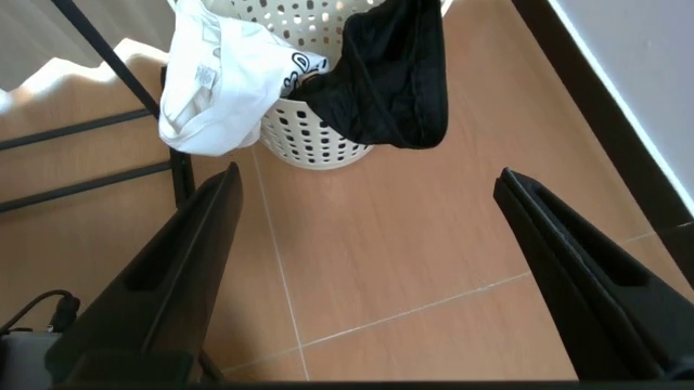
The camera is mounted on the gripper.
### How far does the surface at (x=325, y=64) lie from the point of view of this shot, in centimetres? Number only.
59.0

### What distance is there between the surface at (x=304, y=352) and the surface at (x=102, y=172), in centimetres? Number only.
62.1

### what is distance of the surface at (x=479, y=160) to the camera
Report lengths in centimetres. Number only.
84.6

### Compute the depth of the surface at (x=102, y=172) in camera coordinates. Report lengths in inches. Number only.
32.3

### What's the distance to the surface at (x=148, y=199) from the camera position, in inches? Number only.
31.4

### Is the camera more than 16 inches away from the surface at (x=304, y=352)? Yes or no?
yes

